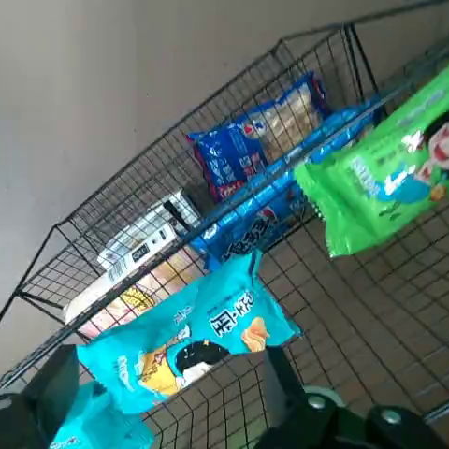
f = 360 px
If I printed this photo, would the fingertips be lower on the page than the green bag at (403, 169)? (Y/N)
Y.
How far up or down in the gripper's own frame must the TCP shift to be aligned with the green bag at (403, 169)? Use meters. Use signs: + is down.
-0.079
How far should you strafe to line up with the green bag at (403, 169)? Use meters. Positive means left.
-0.103
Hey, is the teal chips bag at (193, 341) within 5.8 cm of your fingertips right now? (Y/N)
Y.
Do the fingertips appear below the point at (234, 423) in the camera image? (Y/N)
N.
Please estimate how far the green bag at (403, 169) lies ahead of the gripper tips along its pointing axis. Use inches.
0.6
